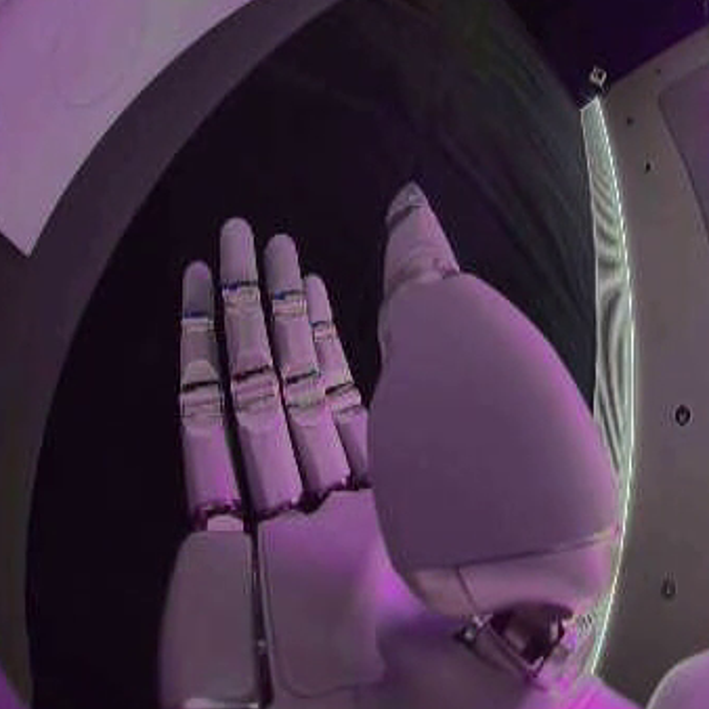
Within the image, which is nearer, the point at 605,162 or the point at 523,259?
the point at 523,259

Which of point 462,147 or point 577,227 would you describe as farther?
point 577,227

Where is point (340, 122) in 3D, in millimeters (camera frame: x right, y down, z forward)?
(-59, -549, 732)

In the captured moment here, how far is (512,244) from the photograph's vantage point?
1034mm

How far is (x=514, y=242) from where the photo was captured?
104.2 centimetres

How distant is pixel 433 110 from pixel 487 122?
1.188 feet

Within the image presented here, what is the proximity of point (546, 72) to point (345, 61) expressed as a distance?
6.526ft

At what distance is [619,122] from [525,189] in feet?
5.414

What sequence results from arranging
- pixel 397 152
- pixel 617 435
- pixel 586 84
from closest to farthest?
1. pixel 397 152
2. pixel 617 435
3. pixel 586 84

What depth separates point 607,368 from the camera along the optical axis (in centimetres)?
126.5

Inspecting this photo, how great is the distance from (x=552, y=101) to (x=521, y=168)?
1044mm

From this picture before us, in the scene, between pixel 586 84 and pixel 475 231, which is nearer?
pixel 475 231

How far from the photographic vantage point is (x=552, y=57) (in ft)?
5.100

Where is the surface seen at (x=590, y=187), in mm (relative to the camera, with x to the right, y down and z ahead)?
(1841, -1042, 1547)

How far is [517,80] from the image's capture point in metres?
1.193

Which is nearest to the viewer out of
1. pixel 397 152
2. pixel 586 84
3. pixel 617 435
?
pixel 397 152

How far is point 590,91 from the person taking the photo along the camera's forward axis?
156.6cm

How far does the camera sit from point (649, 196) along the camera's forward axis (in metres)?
1.110

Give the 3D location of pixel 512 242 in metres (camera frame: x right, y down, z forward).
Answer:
(0.670, -0.380, 1.035)

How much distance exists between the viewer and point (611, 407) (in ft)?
3.933

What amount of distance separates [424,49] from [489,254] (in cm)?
78.1

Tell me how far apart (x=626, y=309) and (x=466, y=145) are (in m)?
1.411

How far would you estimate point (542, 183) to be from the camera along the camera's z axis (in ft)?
3.916
